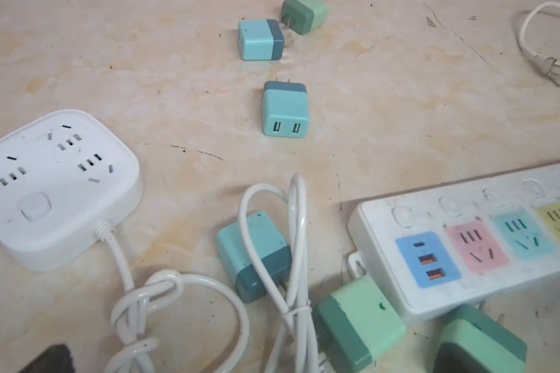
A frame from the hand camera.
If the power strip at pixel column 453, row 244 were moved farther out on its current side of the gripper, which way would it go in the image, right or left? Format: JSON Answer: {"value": "right"}
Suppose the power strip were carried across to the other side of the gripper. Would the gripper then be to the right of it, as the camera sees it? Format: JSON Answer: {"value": "yes"}
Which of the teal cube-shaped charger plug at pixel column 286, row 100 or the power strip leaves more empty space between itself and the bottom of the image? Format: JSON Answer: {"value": "the teal cube-shaped charger plug"}
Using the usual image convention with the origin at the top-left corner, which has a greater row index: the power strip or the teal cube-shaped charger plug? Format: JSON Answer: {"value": "the power strip"}
